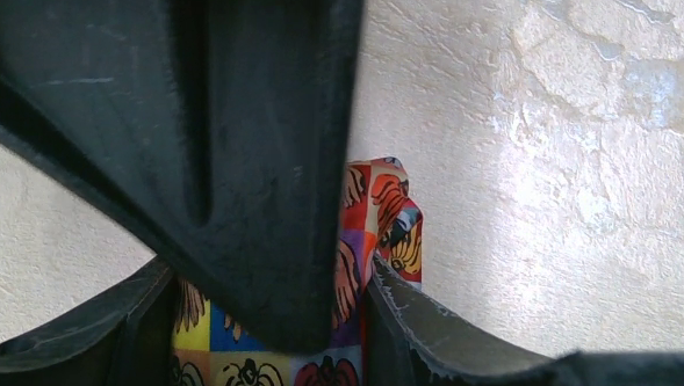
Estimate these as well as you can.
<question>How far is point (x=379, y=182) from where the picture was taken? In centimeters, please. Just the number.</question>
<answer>12.6</answer>
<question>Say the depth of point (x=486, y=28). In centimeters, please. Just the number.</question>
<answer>17.7</answer>
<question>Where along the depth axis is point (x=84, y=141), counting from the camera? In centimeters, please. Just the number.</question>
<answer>7.9</answer>
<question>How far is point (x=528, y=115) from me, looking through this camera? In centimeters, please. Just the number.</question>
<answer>17.3</answer>
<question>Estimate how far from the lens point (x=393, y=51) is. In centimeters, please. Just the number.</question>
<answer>17.6</answer>
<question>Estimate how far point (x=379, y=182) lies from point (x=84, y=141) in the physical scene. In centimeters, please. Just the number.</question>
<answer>7.0</answer>
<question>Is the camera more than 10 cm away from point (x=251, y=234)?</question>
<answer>No.</answer>
